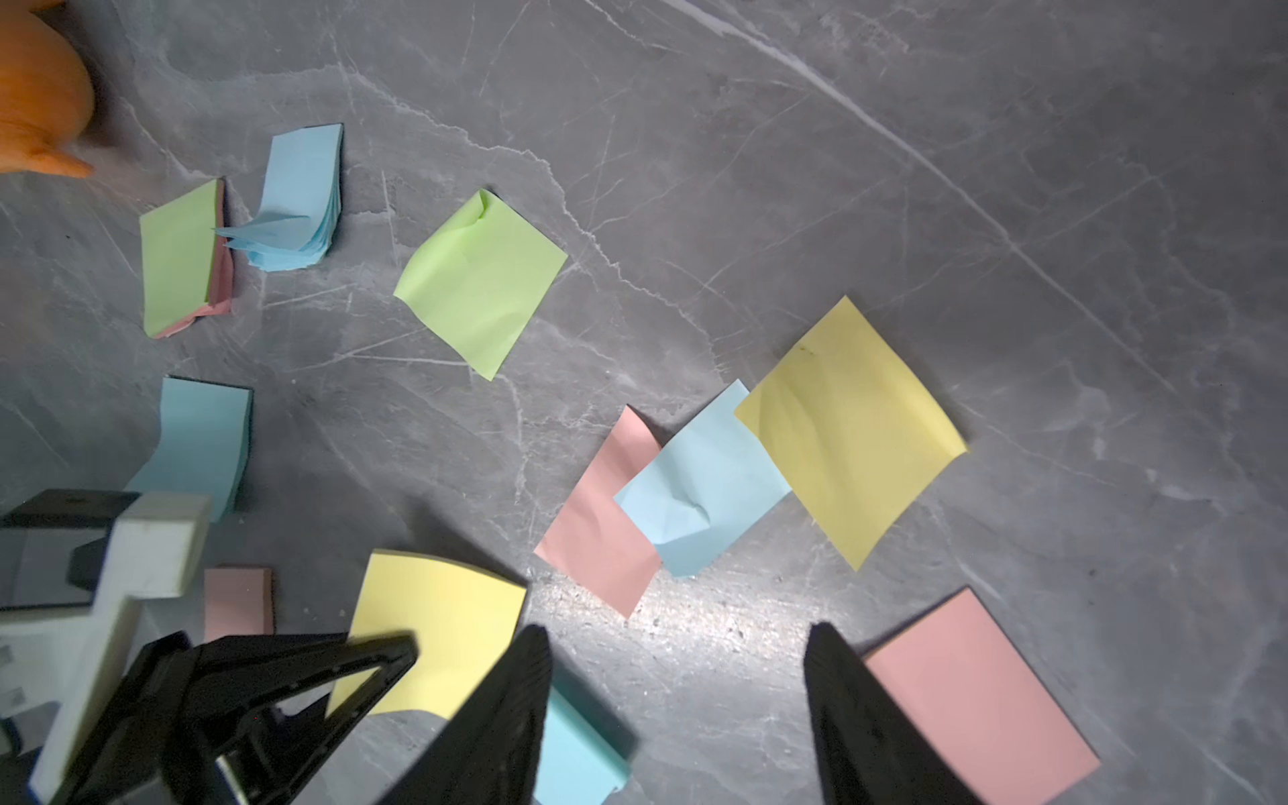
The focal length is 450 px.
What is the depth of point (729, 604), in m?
0.211
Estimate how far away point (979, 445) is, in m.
0.184
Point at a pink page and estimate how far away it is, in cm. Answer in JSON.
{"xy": [950, 669], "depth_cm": 18.7}
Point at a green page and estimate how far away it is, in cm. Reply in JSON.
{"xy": [476, 280], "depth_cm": 23.8}
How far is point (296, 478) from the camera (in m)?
0.274
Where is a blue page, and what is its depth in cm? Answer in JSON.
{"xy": [708, 488], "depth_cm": 20.7}
